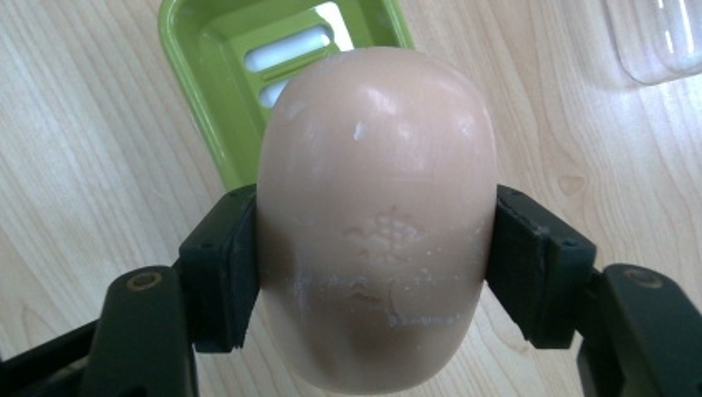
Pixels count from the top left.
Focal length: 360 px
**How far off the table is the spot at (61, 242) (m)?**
0.000 metres

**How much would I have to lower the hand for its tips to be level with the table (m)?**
0.072 metres

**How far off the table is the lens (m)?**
0.182 metres

